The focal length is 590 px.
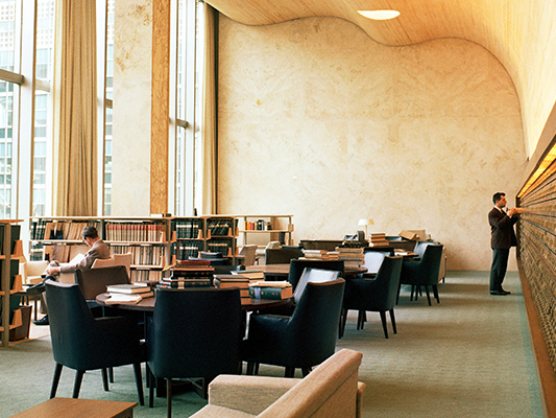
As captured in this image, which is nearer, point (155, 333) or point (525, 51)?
point (155, 333)

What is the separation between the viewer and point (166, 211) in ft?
31.1

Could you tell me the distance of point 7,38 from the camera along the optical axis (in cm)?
876

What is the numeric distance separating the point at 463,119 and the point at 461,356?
351 inches

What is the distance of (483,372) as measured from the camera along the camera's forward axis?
15.6 ft

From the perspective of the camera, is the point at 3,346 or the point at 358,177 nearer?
the point at 3,346

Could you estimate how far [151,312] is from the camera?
3921 millimetres

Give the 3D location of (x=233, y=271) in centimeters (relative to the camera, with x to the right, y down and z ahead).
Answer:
(-42, 58, 551)

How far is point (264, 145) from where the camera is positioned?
1463 cm

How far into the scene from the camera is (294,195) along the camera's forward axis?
1442 cm

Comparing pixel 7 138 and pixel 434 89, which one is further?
pixel 434 89

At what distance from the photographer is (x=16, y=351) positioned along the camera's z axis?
5438 millimetres

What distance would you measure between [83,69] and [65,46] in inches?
20.6

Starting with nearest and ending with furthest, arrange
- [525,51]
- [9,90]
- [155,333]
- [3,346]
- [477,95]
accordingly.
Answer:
[155,333] < [3,346] < [525,51] < [9,90] < [477,95]

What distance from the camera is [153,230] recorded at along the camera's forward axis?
8.35 metres

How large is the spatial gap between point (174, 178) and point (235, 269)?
7.77 metres

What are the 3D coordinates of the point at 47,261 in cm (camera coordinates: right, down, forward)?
(-319, 73, 808)

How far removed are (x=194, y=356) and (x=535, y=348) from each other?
7.40 ft

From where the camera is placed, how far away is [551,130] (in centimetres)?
329

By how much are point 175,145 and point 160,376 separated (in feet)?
33.4

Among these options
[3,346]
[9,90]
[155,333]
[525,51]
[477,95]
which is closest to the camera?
[155,333]

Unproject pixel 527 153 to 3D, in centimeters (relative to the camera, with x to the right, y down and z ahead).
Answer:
(506, -113, 1193)

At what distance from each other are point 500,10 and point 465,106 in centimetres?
475
